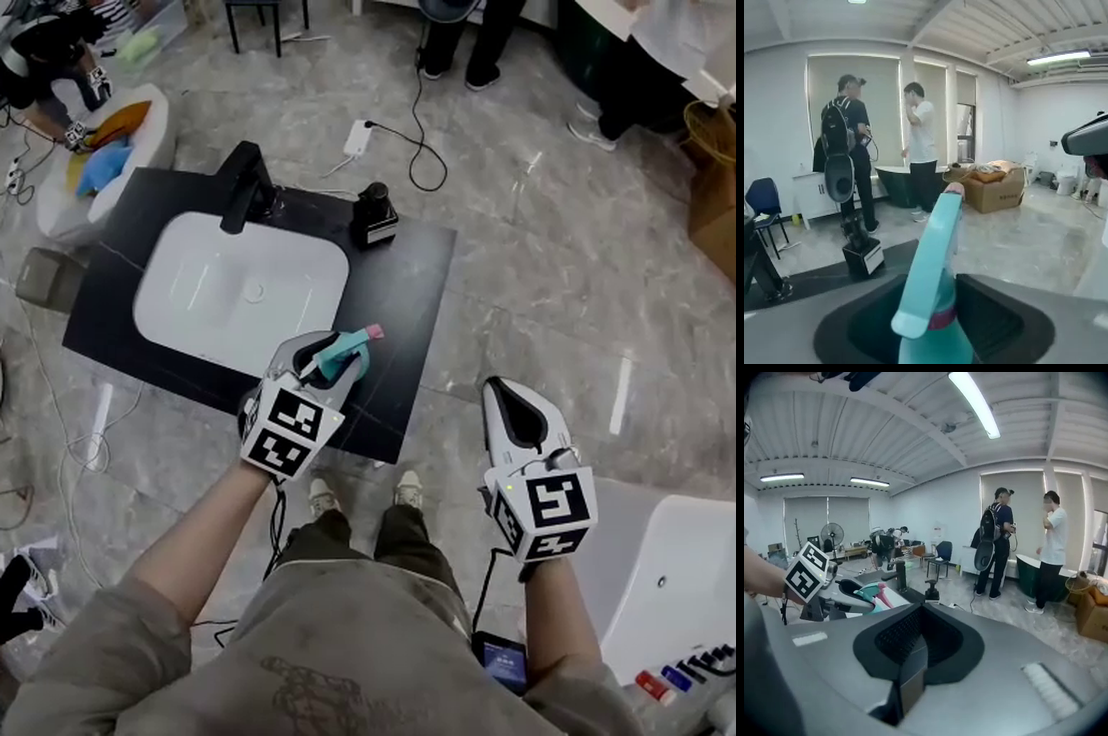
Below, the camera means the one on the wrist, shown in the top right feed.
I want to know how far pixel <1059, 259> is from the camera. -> 116 cm.
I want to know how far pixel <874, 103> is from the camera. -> 252 cm.
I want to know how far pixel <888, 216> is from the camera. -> 223 cm.
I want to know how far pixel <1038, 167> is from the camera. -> 359 cm.
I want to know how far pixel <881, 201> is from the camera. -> 277 cm.
